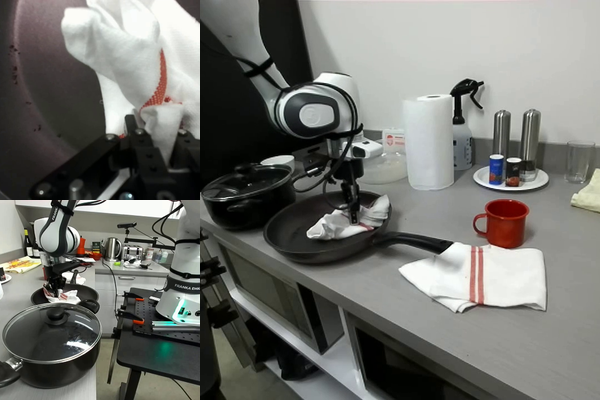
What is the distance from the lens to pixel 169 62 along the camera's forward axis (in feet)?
0.494

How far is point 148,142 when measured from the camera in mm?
112

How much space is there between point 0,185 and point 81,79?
0.356ft

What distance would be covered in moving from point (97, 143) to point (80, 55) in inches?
2.80

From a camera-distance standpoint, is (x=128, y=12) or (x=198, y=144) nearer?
(x=198, y=144)

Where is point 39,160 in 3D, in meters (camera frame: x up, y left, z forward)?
(-0.056, 0.055, 0.190)

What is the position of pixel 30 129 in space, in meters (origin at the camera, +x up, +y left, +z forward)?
(-0.028, 0.065, 0.196)

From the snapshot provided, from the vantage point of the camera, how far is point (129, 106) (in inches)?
6.37

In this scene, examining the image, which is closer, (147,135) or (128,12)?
(147,135)

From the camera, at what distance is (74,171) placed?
0.305 feet

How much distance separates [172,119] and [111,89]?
5.6 centimetres

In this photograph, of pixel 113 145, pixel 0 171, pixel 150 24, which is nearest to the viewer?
pixel 113 145

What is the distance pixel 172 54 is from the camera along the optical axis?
0.488 feet

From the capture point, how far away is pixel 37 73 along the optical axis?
18.6cm

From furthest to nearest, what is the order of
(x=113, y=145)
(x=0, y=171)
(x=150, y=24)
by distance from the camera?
1. (x=0, y=171)
2. (x=150, y=24)
3. (x=113, y=145)

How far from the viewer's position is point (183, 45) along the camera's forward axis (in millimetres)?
145

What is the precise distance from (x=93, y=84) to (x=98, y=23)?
5.7 cm

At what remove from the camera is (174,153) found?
121 millimetres

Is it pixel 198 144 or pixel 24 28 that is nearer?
pixel 198 144

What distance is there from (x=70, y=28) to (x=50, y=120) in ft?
0.305

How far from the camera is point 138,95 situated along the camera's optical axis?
149mm

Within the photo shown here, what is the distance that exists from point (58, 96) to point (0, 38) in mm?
70

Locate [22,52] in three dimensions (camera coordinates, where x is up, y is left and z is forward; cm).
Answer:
(4.1, 6.8, 18.3)
